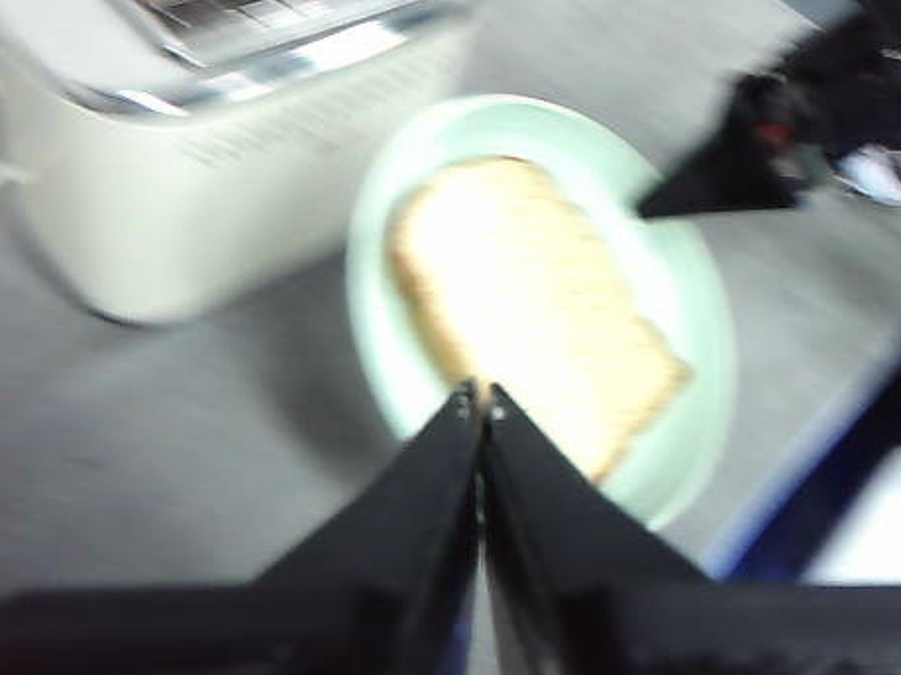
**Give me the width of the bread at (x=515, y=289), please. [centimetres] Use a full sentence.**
In reality, the bread at (x=515, y=289) is 14 centimeters wide.

